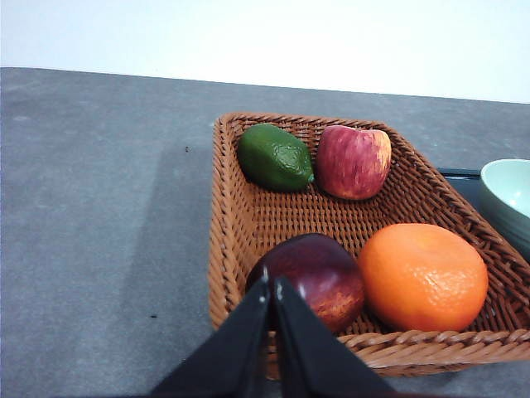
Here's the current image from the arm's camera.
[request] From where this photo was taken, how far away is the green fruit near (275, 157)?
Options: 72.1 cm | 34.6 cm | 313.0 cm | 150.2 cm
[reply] 34.6 cm
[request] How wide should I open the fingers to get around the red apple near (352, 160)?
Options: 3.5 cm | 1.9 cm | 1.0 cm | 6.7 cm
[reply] 6.7 cm
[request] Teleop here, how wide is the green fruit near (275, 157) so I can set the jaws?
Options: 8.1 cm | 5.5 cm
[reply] 8.1 cm
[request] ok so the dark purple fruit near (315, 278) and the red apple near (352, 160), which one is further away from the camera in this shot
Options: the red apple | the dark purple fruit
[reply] the red apple
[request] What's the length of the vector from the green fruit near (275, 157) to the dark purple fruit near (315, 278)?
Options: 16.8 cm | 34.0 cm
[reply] 16.8 cm
